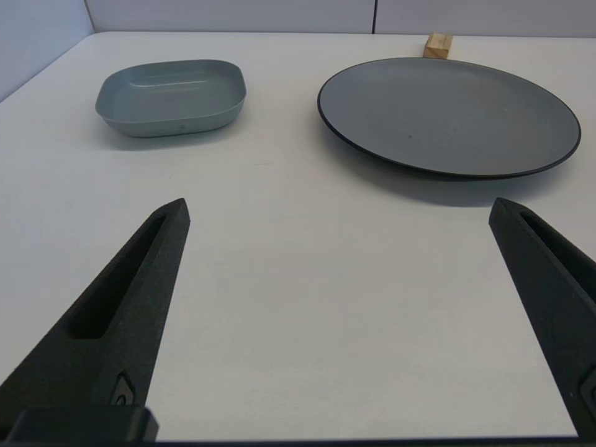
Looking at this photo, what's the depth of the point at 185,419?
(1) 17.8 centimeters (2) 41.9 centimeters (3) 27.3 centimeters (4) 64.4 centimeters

1

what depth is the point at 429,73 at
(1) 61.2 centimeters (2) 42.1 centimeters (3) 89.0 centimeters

2

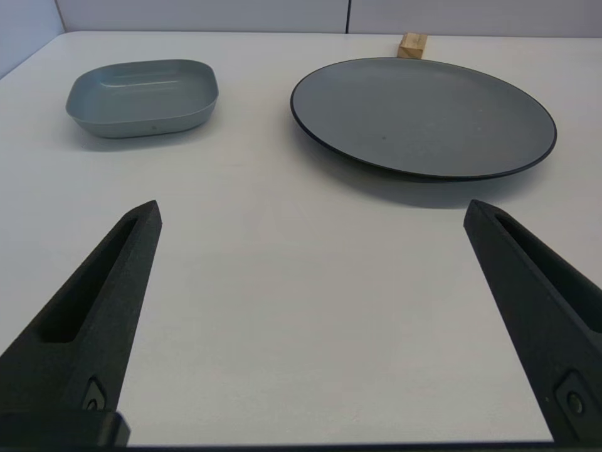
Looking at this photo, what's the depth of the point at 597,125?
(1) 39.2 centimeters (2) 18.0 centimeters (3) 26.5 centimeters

1

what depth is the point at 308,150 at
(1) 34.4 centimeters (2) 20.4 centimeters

1

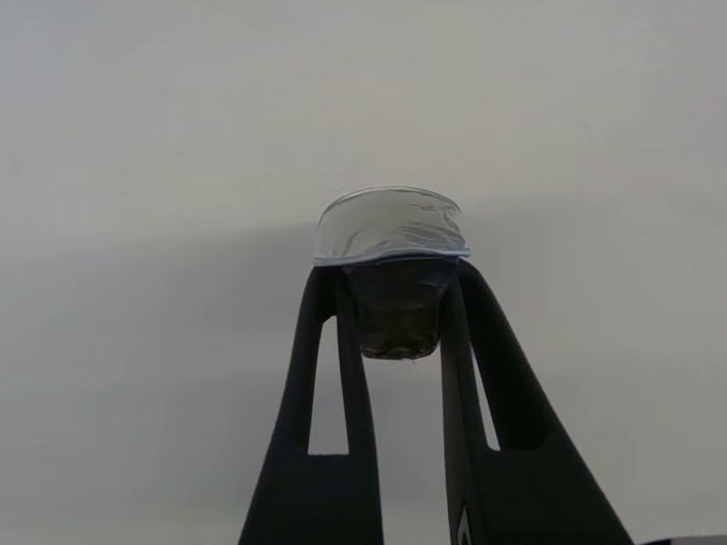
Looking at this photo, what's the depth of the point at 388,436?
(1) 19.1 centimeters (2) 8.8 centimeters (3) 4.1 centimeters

1

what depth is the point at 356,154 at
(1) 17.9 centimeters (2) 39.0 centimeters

1

